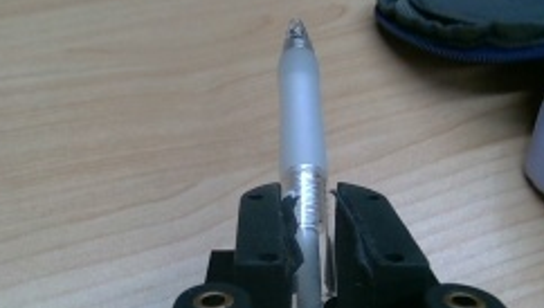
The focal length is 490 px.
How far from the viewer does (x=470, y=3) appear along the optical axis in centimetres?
23.8

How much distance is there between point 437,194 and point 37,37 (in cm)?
19.1

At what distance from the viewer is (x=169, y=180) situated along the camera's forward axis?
17.6 centimetres

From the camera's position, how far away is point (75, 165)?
0.585ft

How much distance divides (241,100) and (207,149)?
32 mm

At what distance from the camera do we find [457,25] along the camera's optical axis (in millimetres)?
200

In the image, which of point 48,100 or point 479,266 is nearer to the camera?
point 479,266

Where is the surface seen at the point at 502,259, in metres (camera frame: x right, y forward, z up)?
(0.078, 0.163, -0.036)

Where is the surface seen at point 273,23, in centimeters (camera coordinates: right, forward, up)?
(0.0, 25.2, 6.5)

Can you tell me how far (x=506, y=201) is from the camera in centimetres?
18.1

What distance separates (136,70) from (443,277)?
152 mm

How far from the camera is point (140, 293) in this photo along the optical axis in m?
0.145

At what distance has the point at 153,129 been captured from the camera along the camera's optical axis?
19.4cm

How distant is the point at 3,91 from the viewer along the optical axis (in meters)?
0.203

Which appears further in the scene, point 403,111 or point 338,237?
point 403,111

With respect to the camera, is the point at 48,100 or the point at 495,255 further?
the point at 48,100

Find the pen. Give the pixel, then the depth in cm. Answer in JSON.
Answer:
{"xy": [302, 120], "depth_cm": 12.6}

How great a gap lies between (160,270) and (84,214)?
3.5cm
